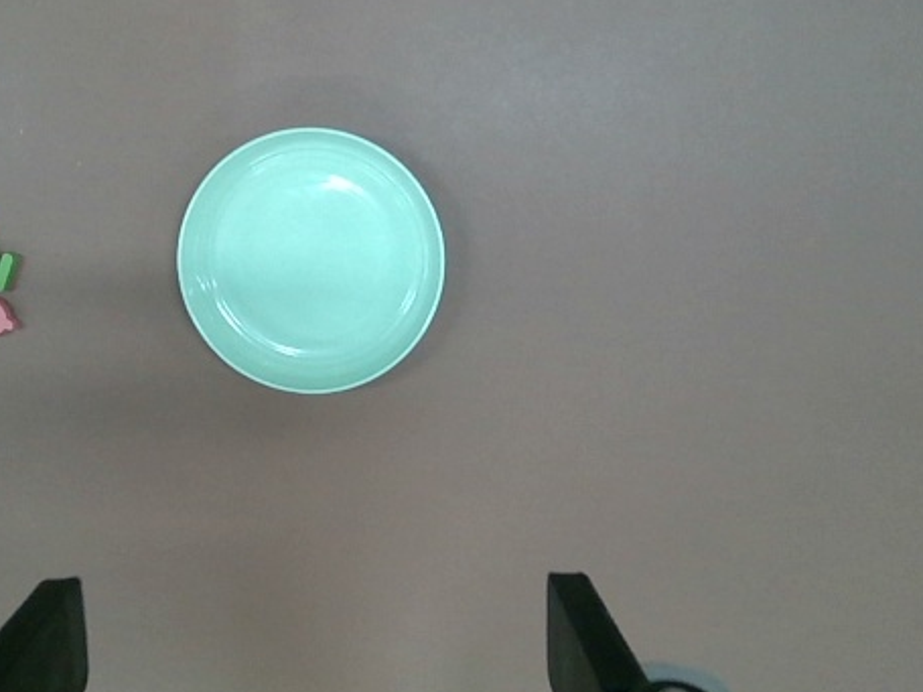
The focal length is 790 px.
Suppose the right side of the image were blacked out. Would the green letter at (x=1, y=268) be hidden?
Answer: no
Which way does the plate at (x=311, y=240) travel if it's shoved inward, toward the photo's middle, right or left?
Answer: right
